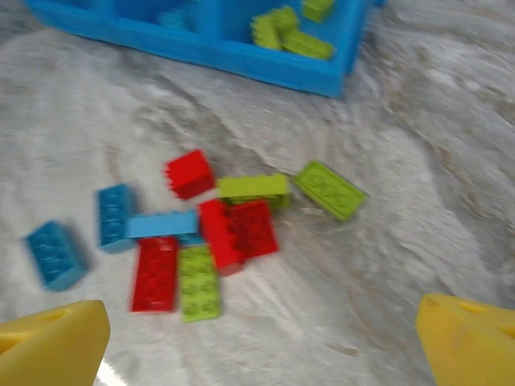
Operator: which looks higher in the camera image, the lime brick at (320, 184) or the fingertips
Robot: the lime brick at (320, 184)
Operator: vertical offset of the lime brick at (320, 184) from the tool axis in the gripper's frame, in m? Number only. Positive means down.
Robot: +0.05
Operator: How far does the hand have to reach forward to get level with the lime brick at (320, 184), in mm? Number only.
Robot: 208
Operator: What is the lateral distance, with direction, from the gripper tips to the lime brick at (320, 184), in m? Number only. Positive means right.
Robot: +0.06
